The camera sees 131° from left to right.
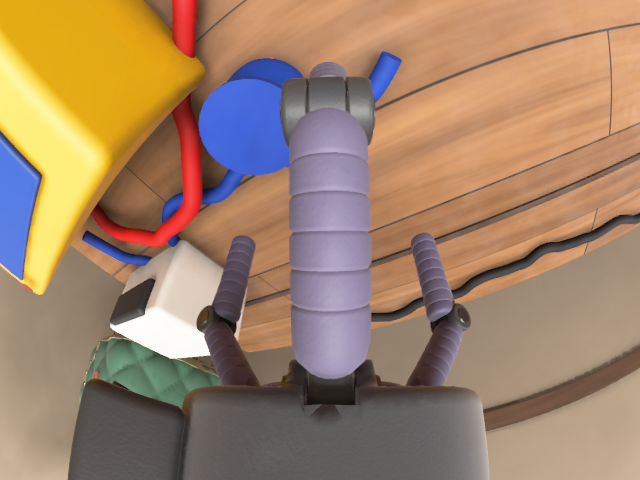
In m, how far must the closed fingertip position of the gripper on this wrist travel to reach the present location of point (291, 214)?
0.089

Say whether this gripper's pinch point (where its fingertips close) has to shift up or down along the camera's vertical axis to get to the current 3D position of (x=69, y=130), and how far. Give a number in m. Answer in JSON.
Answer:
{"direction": "up", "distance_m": 0.026}

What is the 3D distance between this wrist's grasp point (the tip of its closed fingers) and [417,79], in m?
0.139

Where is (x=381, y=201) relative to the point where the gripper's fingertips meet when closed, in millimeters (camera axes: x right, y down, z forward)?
(58, -21, 151)

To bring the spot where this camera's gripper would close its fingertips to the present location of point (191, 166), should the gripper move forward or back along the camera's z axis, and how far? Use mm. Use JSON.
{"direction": "forward", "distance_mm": 80}

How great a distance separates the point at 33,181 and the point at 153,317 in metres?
0.225

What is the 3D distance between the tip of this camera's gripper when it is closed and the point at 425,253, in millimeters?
55

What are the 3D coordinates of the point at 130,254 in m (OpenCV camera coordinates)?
(-0.284, 0.022, 0.352)

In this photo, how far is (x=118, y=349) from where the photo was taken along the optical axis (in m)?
0.480

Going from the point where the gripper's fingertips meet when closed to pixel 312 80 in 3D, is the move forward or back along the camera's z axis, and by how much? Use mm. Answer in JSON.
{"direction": "back", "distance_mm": 88}

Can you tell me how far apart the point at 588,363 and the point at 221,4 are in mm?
903

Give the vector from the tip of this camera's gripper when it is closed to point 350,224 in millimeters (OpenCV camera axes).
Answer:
(-1, 17, -90)

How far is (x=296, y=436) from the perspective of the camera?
1.35 inches

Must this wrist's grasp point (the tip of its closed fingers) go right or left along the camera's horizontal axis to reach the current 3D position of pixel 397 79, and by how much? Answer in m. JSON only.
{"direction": "right", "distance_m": 0.055}

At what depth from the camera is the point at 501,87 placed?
178mm

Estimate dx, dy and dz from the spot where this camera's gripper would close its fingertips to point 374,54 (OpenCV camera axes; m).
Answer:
(0.035, -0.119, 0.042)

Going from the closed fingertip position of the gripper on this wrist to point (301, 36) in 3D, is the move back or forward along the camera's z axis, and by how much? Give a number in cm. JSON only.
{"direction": "forward", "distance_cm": 3.4}

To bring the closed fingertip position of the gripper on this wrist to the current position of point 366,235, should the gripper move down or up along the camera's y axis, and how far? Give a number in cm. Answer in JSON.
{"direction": "down", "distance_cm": 1.8}

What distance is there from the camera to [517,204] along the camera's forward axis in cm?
27.3

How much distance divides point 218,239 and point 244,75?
0.216 m
